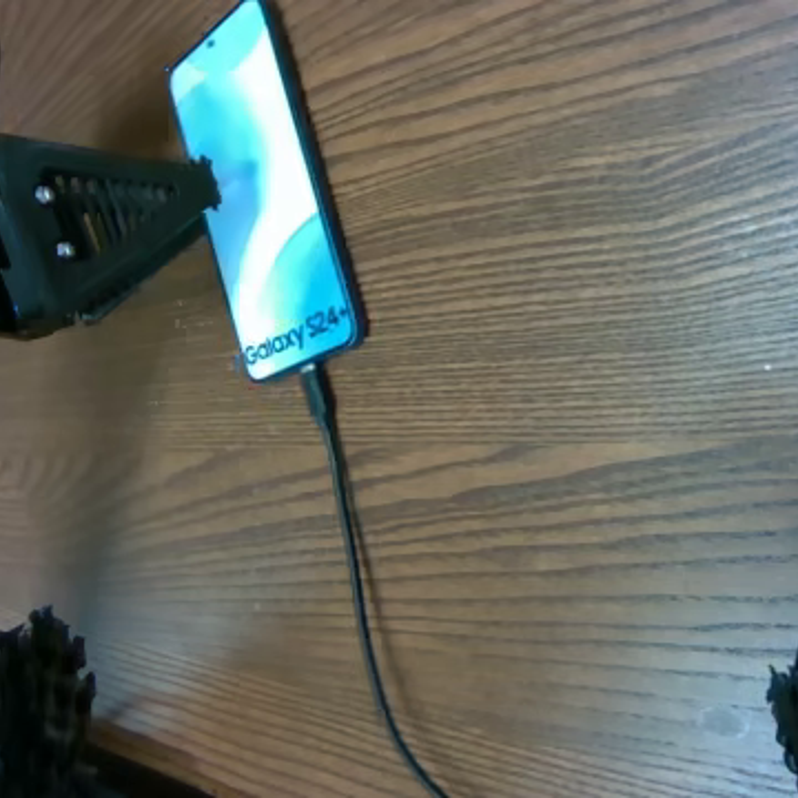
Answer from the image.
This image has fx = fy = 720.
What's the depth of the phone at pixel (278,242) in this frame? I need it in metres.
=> 0.315 m
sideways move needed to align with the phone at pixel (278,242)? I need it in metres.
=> 0.075 m to the left
